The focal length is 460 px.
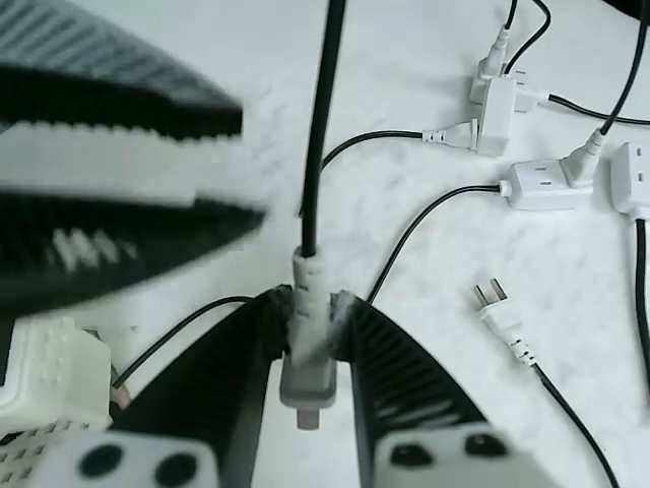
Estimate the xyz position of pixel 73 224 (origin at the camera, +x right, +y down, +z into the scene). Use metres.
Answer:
(-0.047, -0.004, 0.083)

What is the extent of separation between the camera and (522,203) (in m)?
0.305

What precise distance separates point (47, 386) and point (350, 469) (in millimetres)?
148

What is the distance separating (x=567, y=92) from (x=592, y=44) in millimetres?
69

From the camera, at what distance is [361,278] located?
29.1 centimetres

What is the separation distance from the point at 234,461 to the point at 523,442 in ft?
0.694

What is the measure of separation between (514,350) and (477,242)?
0.074m

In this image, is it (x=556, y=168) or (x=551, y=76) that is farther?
(x=551, y=76)

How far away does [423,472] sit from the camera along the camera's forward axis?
71mm

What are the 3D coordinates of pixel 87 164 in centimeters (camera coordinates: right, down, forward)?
(-18.1, -5.9, 33.9)

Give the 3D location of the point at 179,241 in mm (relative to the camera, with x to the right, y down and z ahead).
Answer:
(-30, -1, 88)

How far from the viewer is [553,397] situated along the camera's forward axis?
0.255m

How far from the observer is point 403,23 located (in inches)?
16.29

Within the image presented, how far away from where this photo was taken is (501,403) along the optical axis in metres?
0.253

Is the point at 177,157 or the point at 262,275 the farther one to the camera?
the point at 177,157

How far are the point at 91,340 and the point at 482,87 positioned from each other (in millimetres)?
305

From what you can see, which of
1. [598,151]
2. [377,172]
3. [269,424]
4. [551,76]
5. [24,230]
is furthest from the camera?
[551,76]

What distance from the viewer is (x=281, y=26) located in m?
0.413

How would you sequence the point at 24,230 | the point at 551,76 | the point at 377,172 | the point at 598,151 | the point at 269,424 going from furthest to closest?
the point at 551,76 > the point at 377,172 > the point at 598,151 > the point at 269,424 > the point at 24,230

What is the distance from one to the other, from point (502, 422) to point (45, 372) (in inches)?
8.73

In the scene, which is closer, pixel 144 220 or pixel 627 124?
pixel 144 220

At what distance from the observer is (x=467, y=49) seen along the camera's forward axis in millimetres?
396

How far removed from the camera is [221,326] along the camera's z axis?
11.6 cm
